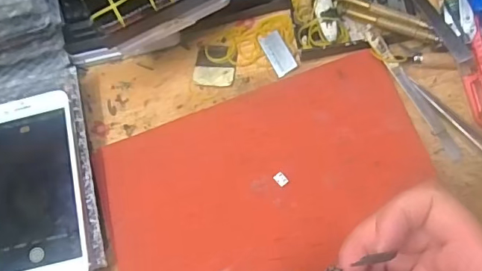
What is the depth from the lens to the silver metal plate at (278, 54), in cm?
39.3
